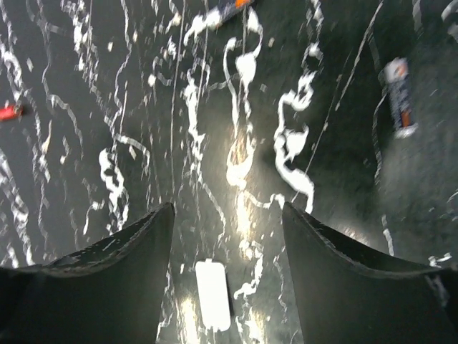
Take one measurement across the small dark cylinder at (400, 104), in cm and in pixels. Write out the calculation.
Physical size: about 4.6 cm
Opposite edges: (393, 58), (406, 136)
Size in the image = sqrt((406 - 393)^2 + (136 - 58)^2) = 79 px
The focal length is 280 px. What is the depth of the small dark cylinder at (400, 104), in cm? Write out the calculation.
Distance from the camera = focal length * physical size / size in the image = 280 * 4.6 / 79 = 16.3 cm
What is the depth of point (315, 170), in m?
0.19
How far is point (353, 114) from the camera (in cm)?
17.6
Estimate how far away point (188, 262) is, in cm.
25.2
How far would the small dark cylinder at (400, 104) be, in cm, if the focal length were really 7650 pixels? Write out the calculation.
Distance from the camera = focal length * physical size / size in the image = 7650 * 4.6 / 79 = 445.4 cm
